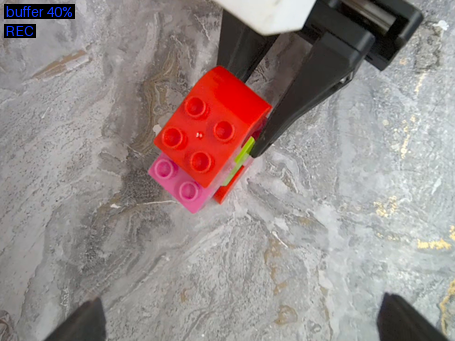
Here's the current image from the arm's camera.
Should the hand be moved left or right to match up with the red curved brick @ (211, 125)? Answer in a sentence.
In the photo, the red curved brick @ (211, 125) is found to the left of the gripper.
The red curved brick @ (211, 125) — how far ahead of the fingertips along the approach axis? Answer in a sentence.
Ignoring sideways offset, the red curved brick @ (211, 125) is ahead of the fingertips along the approach axis by 0.076 m.
